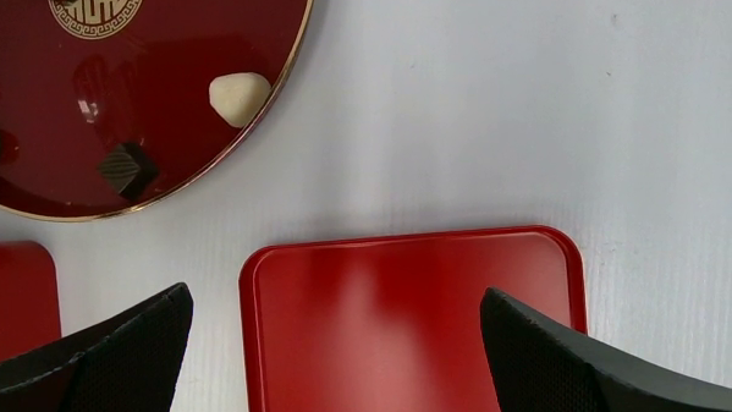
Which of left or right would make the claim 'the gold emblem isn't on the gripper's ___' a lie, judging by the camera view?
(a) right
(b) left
b

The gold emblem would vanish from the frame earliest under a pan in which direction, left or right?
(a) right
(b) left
a

